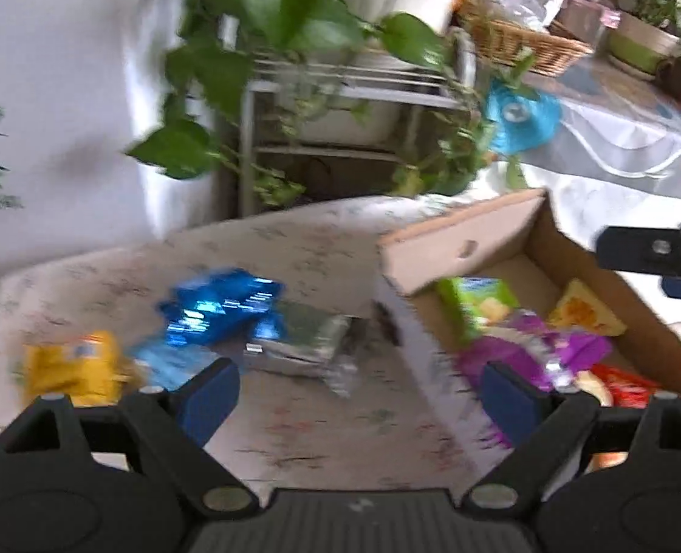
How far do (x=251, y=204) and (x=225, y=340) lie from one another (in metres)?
0.41

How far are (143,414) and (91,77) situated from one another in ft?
1.08

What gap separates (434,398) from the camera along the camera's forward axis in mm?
318

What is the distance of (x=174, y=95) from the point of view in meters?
0.39

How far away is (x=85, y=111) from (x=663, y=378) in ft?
1.81

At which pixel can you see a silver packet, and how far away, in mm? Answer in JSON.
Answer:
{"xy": [305, 343], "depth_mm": 331}

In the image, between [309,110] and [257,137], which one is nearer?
[309,110]

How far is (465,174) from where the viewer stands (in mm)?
467

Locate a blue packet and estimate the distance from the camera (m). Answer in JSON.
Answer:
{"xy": [220, 306], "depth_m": 0.323}

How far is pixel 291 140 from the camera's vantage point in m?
0.68

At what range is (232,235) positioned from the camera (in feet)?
1.49

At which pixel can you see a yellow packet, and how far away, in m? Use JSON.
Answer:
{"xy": [75, 367], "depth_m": 0.294}

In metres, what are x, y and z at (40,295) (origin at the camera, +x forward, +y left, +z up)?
(0.369, 0.291, -0.021)

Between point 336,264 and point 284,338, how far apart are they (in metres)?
0.12

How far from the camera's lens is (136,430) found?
0.08 m

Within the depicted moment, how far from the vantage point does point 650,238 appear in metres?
0.14

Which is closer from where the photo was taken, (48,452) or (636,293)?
(48,452)

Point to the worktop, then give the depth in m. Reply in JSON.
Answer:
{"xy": [305, 415], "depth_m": 0.313}

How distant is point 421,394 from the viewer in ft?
1.09

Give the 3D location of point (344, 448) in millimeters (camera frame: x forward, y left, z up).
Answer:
(297, -2, -118)

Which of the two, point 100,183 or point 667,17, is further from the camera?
point 667,17
